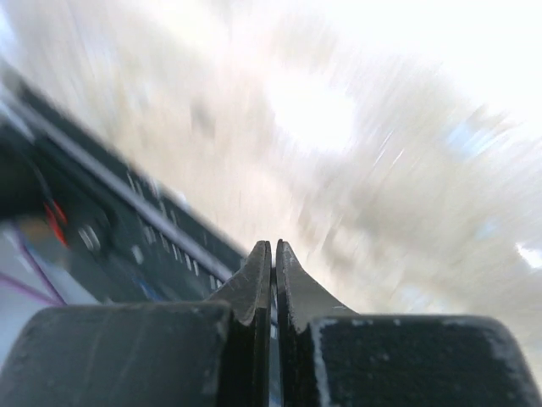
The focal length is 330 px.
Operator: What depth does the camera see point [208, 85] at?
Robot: 217 mm
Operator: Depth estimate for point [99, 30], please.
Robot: 246 mm
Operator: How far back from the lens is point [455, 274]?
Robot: 182 mm
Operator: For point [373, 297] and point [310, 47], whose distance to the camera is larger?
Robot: point [373, 297]
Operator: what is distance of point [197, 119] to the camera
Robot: 230 mm
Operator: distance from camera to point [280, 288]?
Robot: 91 mm
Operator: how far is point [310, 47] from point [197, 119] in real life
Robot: 92 mm
